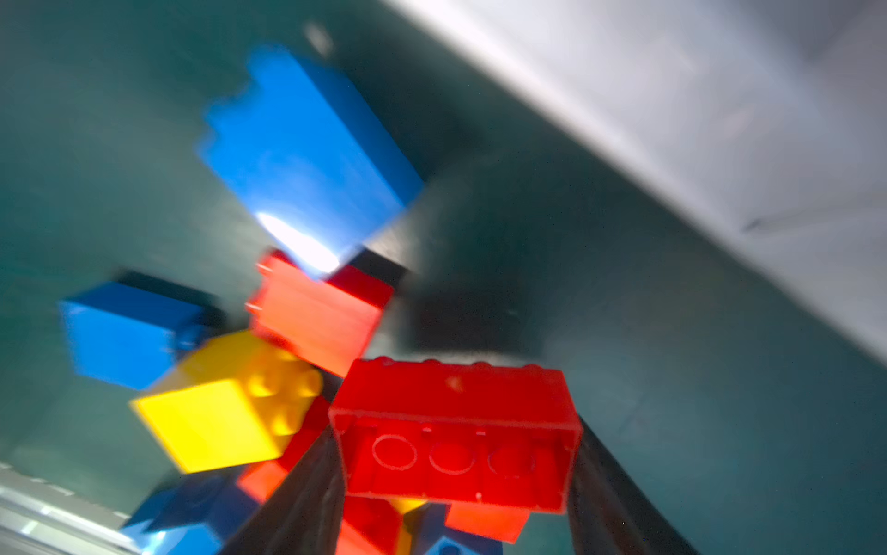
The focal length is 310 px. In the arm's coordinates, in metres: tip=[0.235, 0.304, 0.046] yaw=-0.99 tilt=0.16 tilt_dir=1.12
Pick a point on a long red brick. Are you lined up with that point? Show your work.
Long red brick: at (451, 408)
Spot straight below the gripper: (440, 438)
Gap right in the picture ≈ 0.003 m
Gap up in the picture ≈ 0.019 m
Picture right, in the arm's axes = (cos(yaw), sin(yaw)) = (cos(-0.99), sin(-0.99)) = (0.549, -0.836)
Picture up, in the arm's axes = (-sin(yaw), cos(yaw)) = (0.836, 0.549)
Move = gap right · picture right + gap up · picture up = 0.003 · (0.549, -0.836) + 0.019 · (0.836, 0.549) = (0.018, 0.008) m
Goal = tip + move = (0.235, 0.304) + (0.018, 0.008) = (0.253, 0.312) m
Length of the move = √(0.018² + 0.008²) = 0.01970 m
Lined up (within 0.02 m)? 0.01970 < 0.02, so yes
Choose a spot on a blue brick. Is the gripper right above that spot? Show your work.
Blue brick: at (307, 154)
Spot straight below the gripper: (440, 438)
Gap right in the picture ≈ -0.032 m
Gap up in the picture ≈ 0.076 m
Picture right, in the arm's axes = (cos(yaw), sin(yaw)) = (cos(-0.99), sin(-0.99)) = (0.549, -0.836)
Picture up, in the arm's axes = (-sin(yaw), cos(yaw)) = (0.836, 0.549)
Move = gap right · picture right + gap up · picture up = -0.032 · (0.549, -0.836) + 0.076 · (0.836, 0.549) = (0.046, 0.068) m
Goal = tip + move = (0.235, 0.304) + (0.046, 0.068) = (0.281, 0.372) m
Length of the move = √(0.046² + 0.068²) = 0.082 m
Lined up (within 0.02 m)? 0.082 ≥ 0.02, so no
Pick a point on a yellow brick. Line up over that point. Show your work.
Yellow brick: at (225, 403)
Spot straight below the gripper: (440, 438)
Gap right in the picture ≈ -0.069 m
Gap up in the picture ≈ 0.006 m
Picture right, in the arm's axes = (cos(yaw), sin(yaw)) = (cos(-0.99), sin(-0.99)) = (0.549, -0.836)
Picture up, in the arm's axes = (-sin(yaw), cos(yaw)) = (0.836, 0.549)
Move = gap right · picture right + gap up · picture up = -0.069 · (0.549, -0.836) + 0.006 · (0.836, 0.549) = (-0.033, 0.061) m
Goal = tip + move = (0.235, 0.304) + (-0.033, 0.061) = (0.202, 0.365) m
Length of the move = √((-0.033)² + 0.061²) = 0.069 m
Lined up already (within 0.02 m)? 0.069 ≥ 0.02, so no
